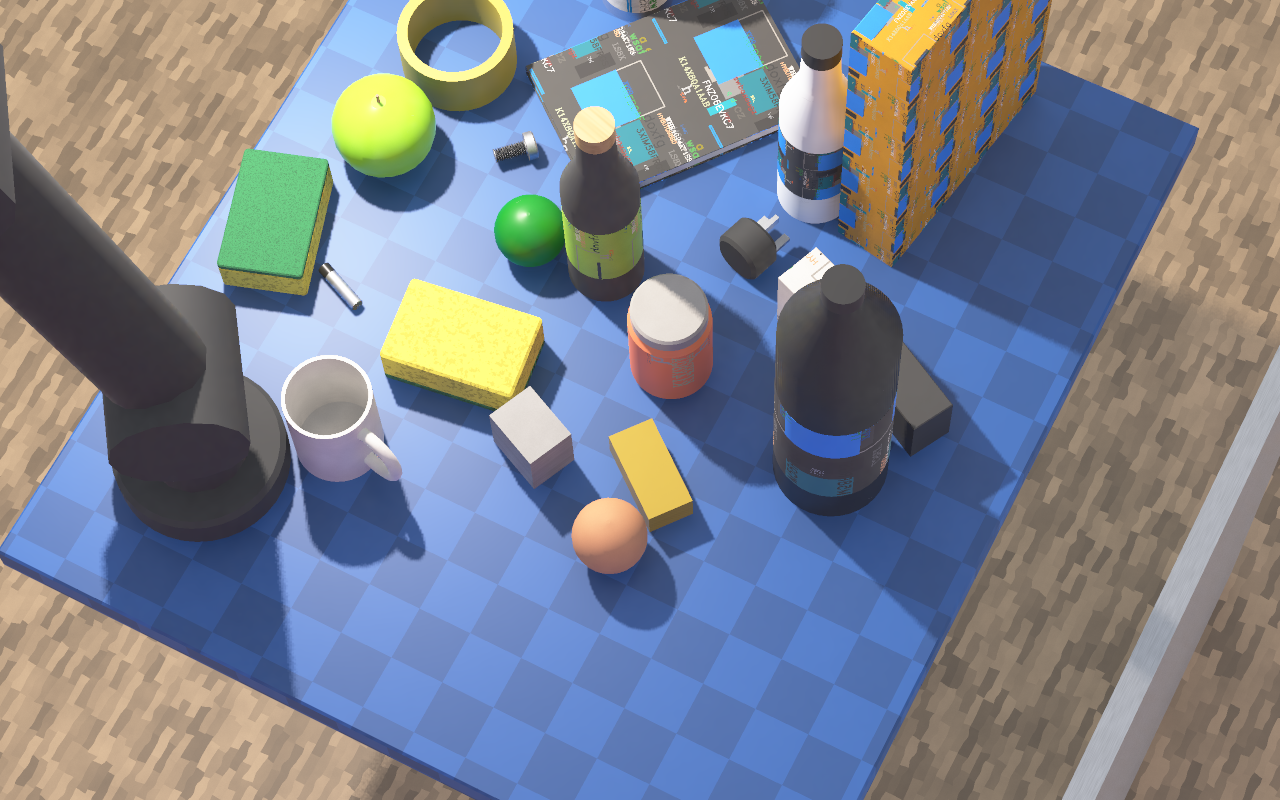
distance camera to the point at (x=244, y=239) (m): 2.41
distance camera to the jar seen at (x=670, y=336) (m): 2.30
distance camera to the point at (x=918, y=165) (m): 2.31
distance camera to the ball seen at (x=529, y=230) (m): 2.39
